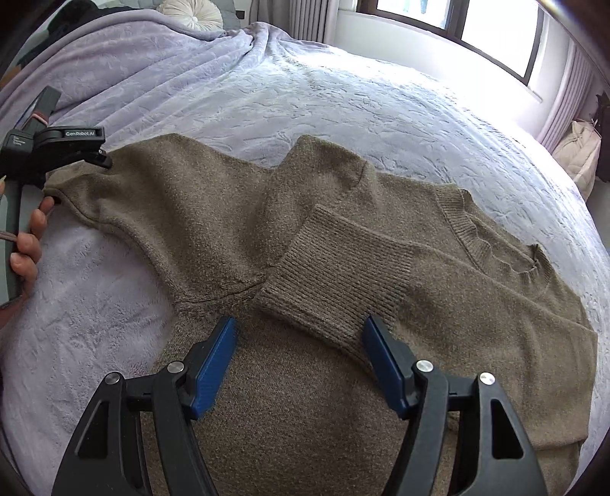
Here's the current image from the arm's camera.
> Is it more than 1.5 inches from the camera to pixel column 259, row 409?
yes
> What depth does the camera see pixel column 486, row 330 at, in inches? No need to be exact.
approximately 5 inches
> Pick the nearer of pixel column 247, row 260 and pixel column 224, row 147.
pixel column 247, row 260
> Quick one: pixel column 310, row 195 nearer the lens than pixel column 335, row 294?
no
